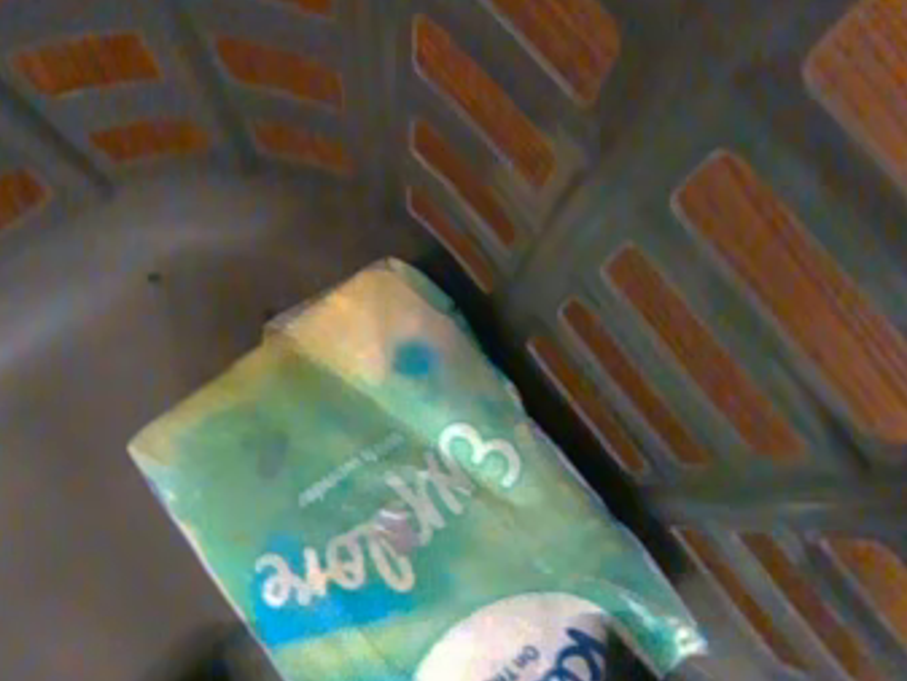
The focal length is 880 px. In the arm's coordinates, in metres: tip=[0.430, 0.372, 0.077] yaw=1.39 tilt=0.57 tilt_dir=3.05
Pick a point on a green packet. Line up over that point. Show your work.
Green packet: at (423, 563)
Spot straight below the gripper: (434, 583)
Gap right in the image ≈ -0.003 m
Gap up in the image ≈ 0.003 m
Image right, in the arm's axes = (cos(yaw), sin(yaw)) = (cos(1.39), sin(1.39)) = (0.180, 0.984)
Image up, in the arm's axes = (-sin(yaw), cos(yaw)) = (-0.984, 0.180)
Move = gap right × image right + gap up × image up = -0.003 × (0.180, 0.984) + 0.003 × (-0.984, 0.180) = (-0.003, -0.002) m
New position = tip + move = (0.430, 0.372) + (-0.003, -0.002) = (0.427, 0.370) m
Distance to move = √((-0.003)² + (-0.002)²) = 0.004 m
Already lined up (within 0.02 m)? 0.004 < 0.02, so yes
